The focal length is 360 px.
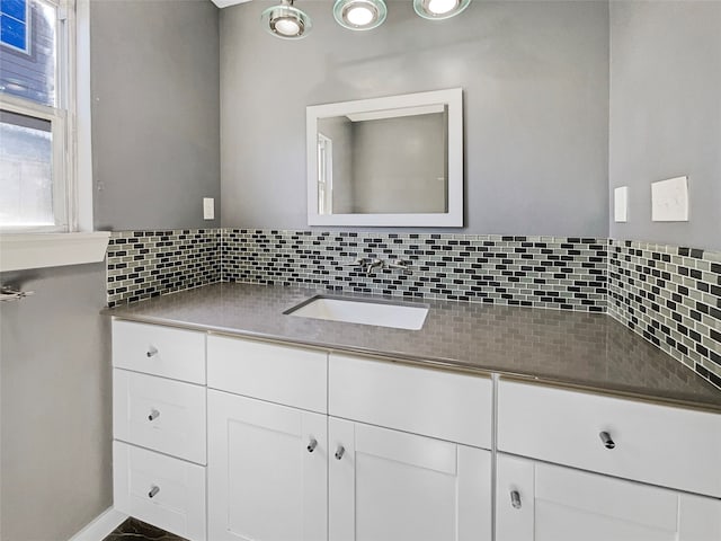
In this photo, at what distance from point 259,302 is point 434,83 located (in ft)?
3.95

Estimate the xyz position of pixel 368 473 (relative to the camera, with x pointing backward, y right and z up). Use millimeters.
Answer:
(-1022, 24, -584)

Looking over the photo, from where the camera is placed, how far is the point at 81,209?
1.35 metres

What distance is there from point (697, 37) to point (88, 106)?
186 cm

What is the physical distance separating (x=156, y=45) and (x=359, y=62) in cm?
91

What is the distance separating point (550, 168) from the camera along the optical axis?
140cm

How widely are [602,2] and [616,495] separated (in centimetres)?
161

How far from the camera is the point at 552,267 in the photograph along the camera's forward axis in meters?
1.42

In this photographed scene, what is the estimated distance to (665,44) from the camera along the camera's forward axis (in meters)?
0.94

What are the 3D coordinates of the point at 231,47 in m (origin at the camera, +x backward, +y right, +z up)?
(-1.92, -0.69, 1.20)

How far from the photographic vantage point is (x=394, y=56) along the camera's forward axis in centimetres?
160

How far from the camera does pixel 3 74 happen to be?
1141 millimetres

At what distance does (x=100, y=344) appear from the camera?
1.39 metres

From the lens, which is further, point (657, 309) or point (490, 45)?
point (490, 45)

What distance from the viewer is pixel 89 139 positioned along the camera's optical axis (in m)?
1.33

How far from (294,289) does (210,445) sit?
31.3 inches

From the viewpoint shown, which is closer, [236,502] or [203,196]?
[236,502]

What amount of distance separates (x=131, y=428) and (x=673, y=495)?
1.68m

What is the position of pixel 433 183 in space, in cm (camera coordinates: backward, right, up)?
(-154, 31, 38)

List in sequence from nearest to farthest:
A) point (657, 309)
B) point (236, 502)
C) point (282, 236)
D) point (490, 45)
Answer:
point (657, 309), point (236, 502), point (490, 45), point (282, 236)

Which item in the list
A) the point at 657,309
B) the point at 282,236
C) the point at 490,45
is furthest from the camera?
the point at 282,236

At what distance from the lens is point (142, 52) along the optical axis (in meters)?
1.52

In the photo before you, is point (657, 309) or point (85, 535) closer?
point (657, 309)
